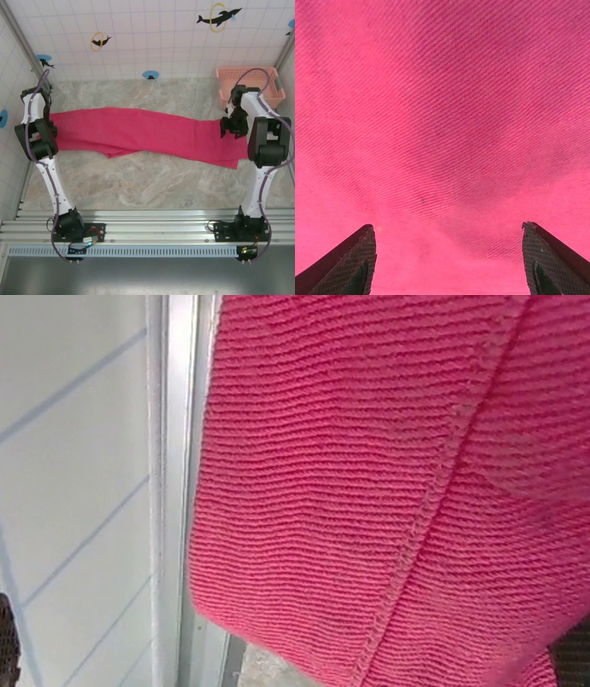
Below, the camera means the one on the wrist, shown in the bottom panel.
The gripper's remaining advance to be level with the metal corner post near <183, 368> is 94 mm.
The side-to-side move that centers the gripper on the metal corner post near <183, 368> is 31 mm left.
